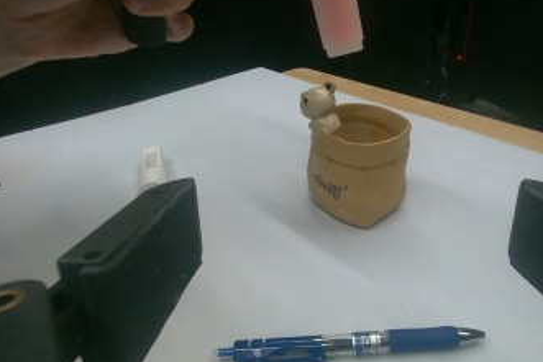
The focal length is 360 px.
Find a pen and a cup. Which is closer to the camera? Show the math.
Pen: at (353, 344), depth ≈ 19.4 cm
Cup: at (358, 162), depth ≈ 25.2 cm
Compare the depths: 19.4 < 25.2
Closer to the camera: pen
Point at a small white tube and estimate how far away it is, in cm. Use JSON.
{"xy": [153, 167], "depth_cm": 33.8}
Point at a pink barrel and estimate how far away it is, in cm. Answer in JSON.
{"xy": [333, 12], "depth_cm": 21.1}
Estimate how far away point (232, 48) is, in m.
1.14
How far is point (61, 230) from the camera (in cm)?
29.7
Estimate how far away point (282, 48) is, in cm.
132.2
